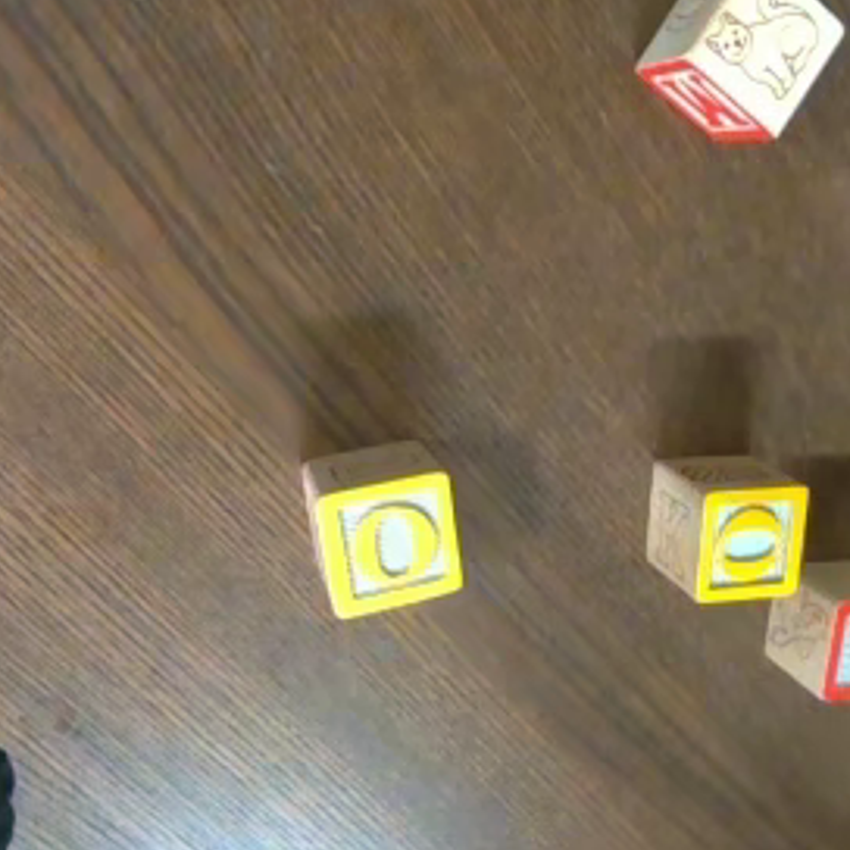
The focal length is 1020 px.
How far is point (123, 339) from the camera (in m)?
0.232
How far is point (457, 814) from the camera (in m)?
0.289
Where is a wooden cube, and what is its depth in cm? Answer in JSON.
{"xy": [745, 39], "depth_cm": 22.8}
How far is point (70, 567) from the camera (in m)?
0.240
